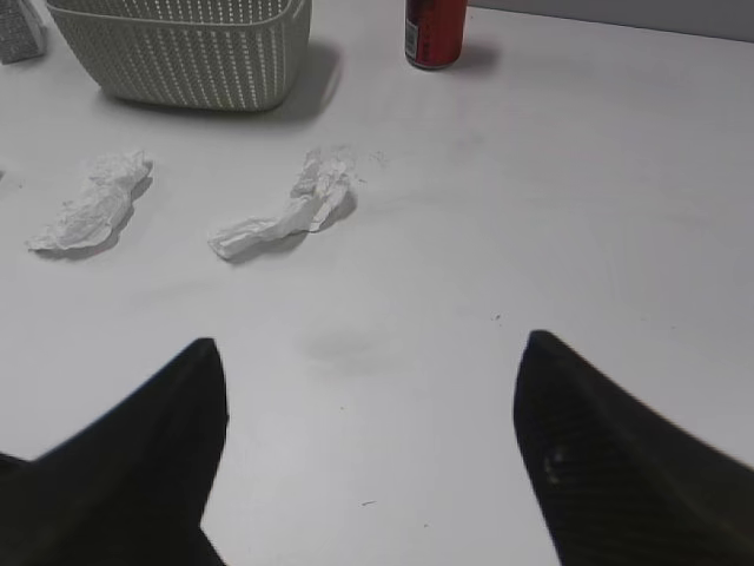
What is the full left/right, up/down, forward/back move of the jaws toward the basket at (192, 53)? [centimeters] -> Move the gripper 13.7 centimetres left, 3.2 centimetres up and 39.7 centimetres forward.
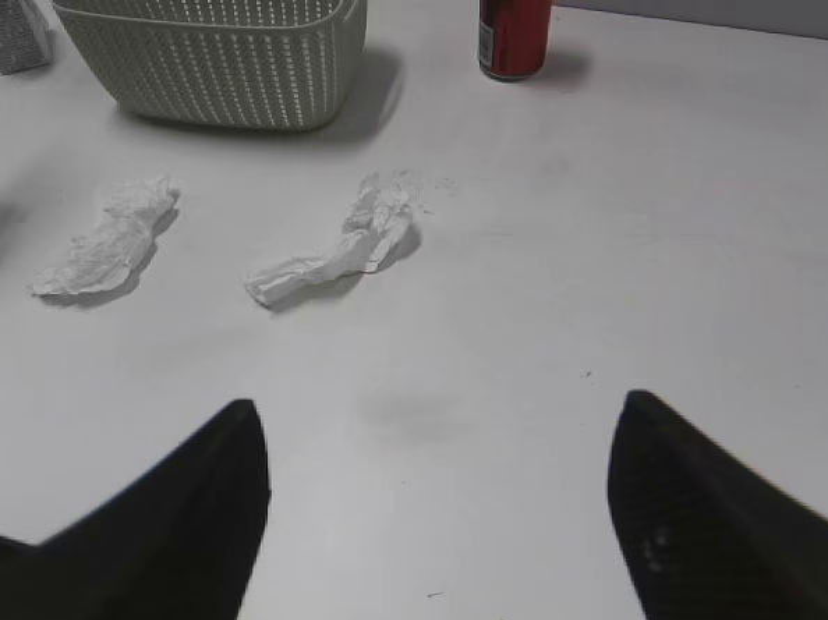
What is the full left/right, up/down, forward/back move of the jaws toward the basket at (237, 63)? [centimeters] -> Move the gripper 13.0 centimetres left, 3.2 centimetres up and 39.5 centimetres forward.
